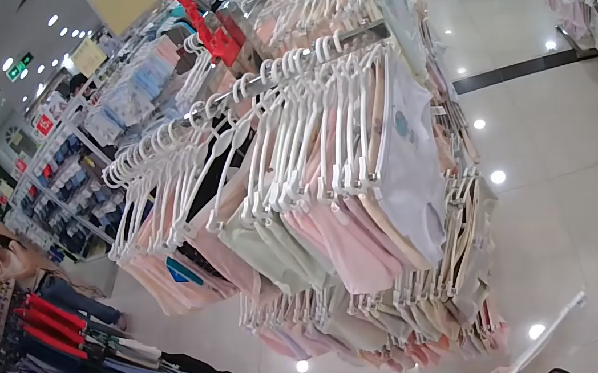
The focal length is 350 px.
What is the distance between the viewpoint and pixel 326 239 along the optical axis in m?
0.353

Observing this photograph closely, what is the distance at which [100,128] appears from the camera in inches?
76.77

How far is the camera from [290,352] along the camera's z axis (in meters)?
0.738

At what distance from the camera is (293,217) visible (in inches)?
13.82

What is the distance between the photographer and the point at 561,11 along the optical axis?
1300 mm

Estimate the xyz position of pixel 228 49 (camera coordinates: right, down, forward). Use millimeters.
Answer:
(-123, -214, 529)

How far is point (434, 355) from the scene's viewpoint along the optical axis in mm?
860

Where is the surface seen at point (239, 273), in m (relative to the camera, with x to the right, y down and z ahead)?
(-0.085, 0.116, 0.468)

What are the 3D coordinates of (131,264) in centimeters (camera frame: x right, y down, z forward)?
(-29.2, 12.7, 53.9)

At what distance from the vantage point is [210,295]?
1.831 ft

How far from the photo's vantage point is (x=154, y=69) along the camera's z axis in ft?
6.001

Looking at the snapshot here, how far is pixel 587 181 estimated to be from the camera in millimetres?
1172
